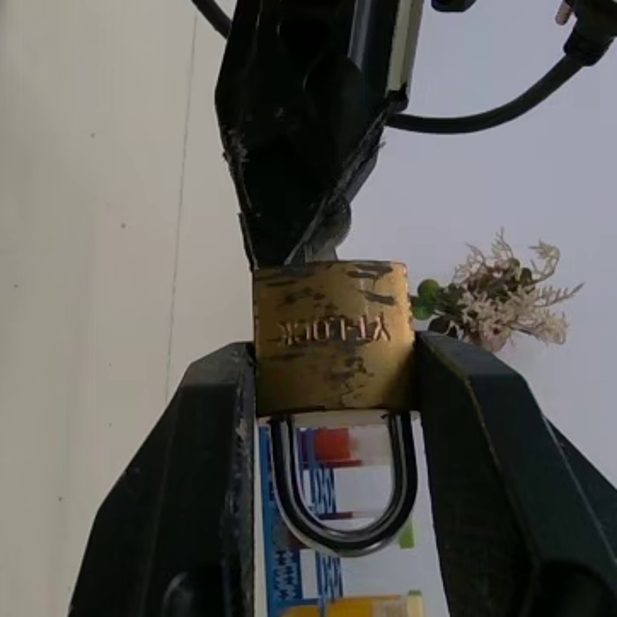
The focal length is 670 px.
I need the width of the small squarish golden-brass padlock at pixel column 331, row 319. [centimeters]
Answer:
About 2.3 centimeters
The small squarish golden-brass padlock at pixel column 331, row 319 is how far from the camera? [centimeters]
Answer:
About 9.8 centimeters
